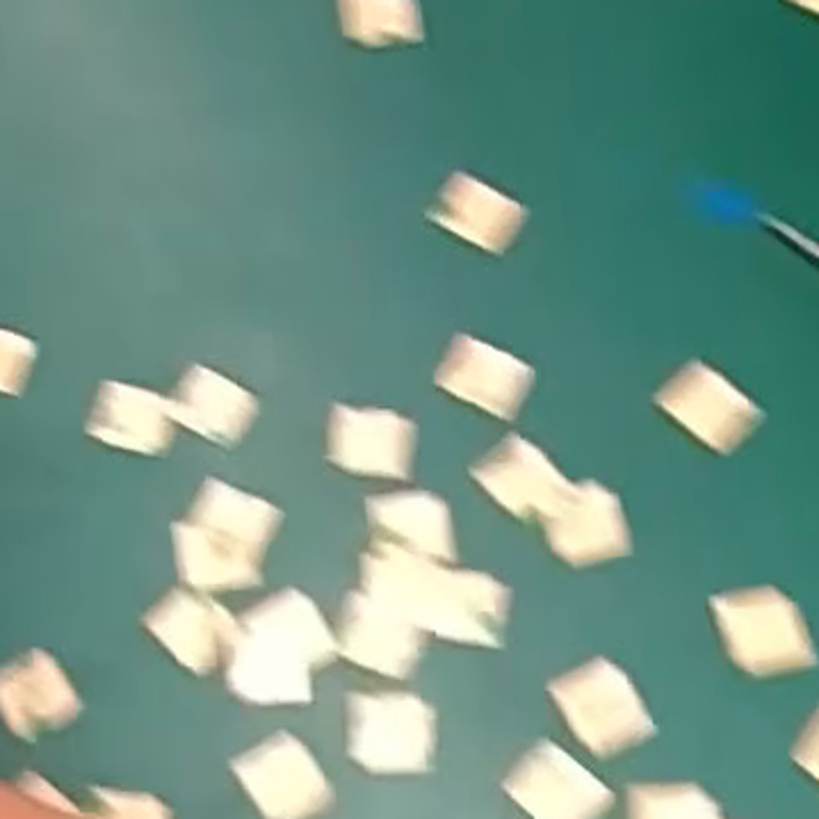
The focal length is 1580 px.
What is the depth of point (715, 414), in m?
0.372
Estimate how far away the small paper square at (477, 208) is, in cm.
39.4
